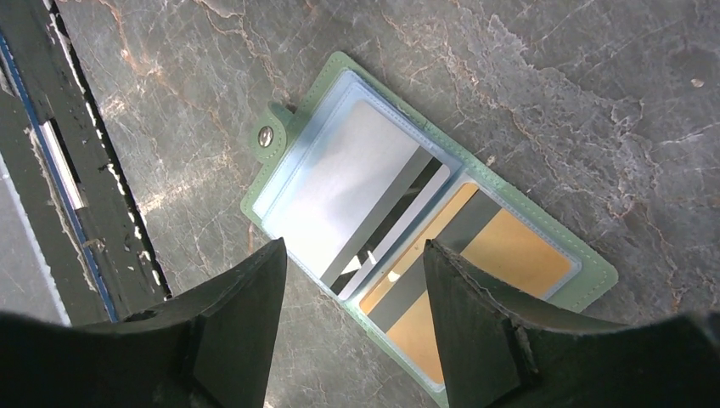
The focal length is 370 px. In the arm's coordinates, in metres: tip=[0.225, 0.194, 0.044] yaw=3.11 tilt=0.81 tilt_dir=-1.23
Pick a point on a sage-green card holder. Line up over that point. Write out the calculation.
Sage-green card holder: at (368, 186)
Spot straight below the gripper: (376, 232)
Offset right in the picture ≈ -0.003 m
Offset up in the picture ≈ 0.022 m
Picture right, in the arm's axes = (cos(yaw), sin(yaw)) = (cos(3.11), sin(3.11)) = (-1.000, 0.032)
Picture up, in the arm's axes = (-sin(yaw), cos(yaw)) = (-0.032, -1.000)
Move = offset right × picture right + offset up × picture up = -0.003 × (-1.000, 0.032) + 0.022 × (-0.032, -1.000) = (0.002, -0.022) m
New position = tip + move = (0.225, 0.194) + (0.002, -0.022) = (0.227, 0.172) m
Length of the move = √(0.002² + (-0.022)²) = 0.022 m
Lined up before the move (within 0.02 m)? 0.022 ≥ 0.02, so no
